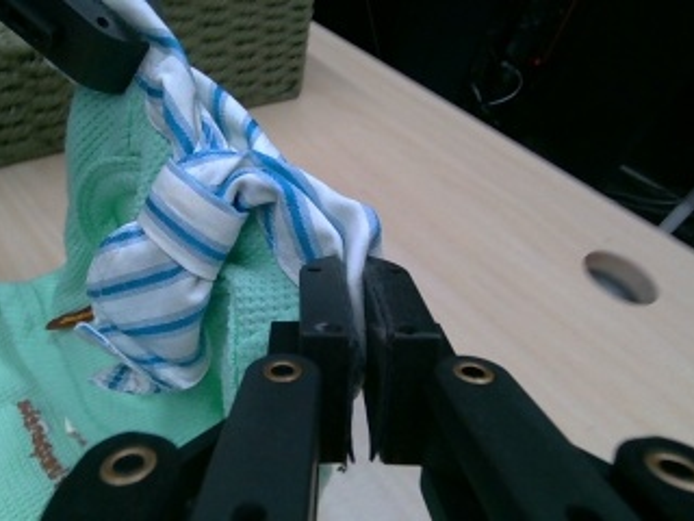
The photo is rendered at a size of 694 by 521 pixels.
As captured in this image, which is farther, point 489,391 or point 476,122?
point 476,122

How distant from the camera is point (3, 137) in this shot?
0.274 m

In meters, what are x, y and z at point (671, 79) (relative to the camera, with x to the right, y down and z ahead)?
(0.746, -0.420, 1.160)

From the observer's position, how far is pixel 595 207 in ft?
1.291

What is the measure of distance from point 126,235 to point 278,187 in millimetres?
33

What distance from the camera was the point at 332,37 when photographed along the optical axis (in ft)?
1.722

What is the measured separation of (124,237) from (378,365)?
0.058m

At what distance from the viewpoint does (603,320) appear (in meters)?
0.303

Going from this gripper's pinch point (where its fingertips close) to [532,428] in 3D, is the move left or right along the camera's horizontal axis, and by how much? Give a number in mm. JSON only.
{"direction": "right", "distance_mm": 24}

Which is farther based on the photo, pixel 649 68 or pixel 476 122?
pixel 649 68

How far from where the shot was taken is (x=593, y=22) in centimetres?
123.4

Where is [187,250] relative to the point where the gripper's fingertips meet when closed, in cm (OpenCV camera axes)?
(-3.0, -0.8, -2.1)

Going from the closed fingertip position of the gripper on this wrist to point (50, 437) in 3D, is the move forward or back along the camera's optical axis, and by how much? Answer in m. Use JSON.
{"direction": "forward", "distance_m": 0.067}

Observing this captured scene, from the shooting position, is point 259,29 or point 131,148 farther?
point 259,29

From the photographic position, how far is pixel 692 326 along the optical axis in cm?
31.7

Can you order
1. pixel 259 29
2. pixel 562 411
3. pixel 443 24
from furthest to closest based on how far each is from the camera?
pixel 443 24
pixel 259 29
pixel 562 411

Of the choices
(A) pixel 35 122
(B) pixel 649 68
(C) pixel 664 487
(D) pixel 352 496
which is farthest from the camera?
(B) pixel 649 68

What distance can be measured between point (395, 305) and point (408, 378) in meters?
0.014

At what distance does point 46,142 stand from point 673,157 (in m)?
1.863

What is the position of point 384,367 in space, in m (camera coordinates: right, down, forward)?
(0.006, 0.017, 0.075)

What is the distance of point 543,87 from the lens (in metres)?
1.416

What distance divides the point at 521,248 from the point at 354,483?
0.204 meters

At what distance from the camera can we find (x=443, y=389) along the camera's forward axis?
6.7 cm

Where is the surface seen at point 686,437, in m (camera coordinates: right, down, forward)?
(0.171, 0.090, 0.256)

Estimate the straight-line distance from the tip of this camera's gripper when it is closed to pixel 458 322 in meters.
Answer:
0.177

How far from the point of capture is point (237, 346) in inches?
3.80
